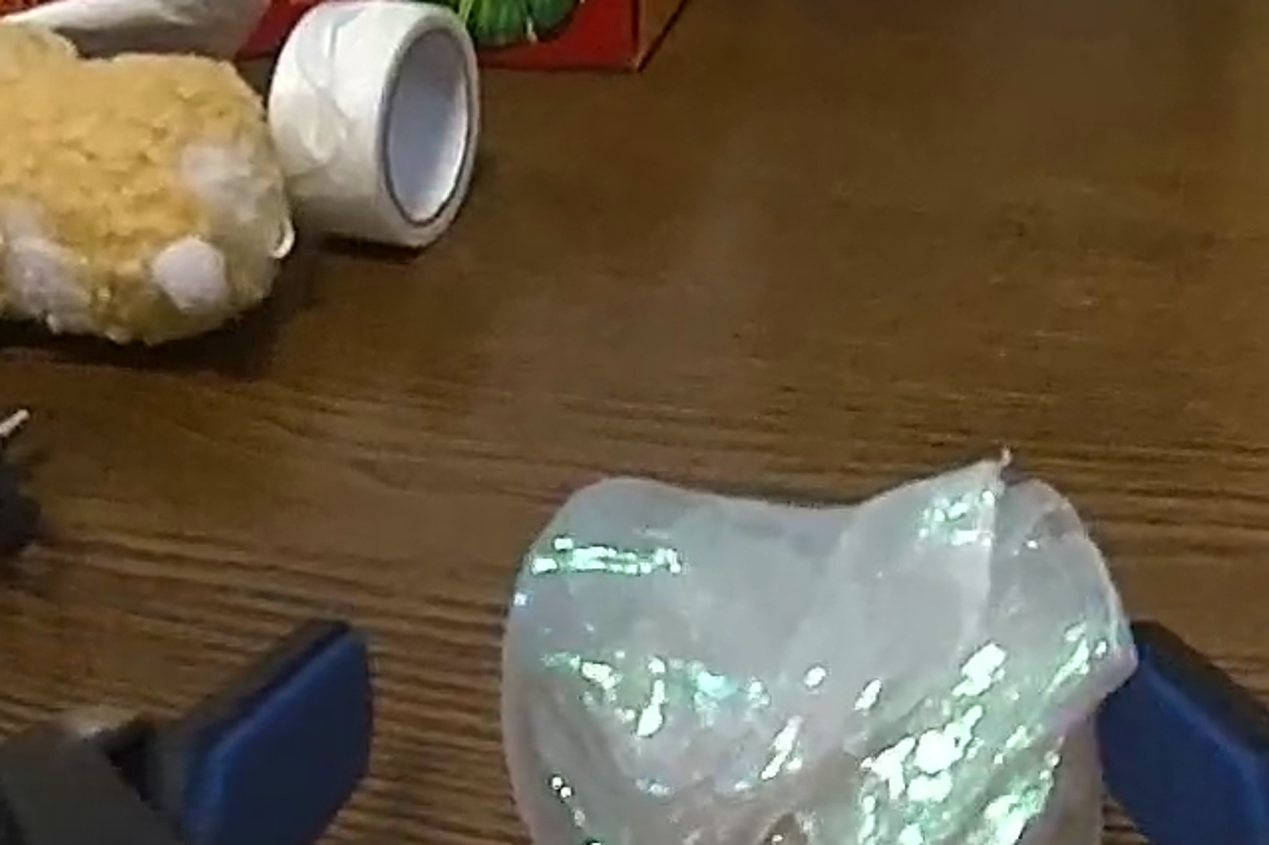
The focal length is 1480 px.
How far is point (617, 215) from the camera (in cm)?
32.1
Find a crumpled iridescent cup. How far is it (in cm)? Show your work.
Location: (818, 734)
Opposite edges: (501, 690), (1101, 761)
Size in pixels = sqrt((1101 - 501)^2 + (761 - 690)^2) = 604 px
True size ≈ 5.7 cm
Depth = focal length * true size / size in pixels = 1480 * 5.7 / 604 = 14.0 cm
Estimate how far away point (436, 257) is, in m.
0.304
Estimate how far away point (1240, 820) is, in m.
0.097
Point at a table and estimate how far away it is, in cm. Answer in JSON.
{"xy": [1236, 297], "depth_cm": 28.9}
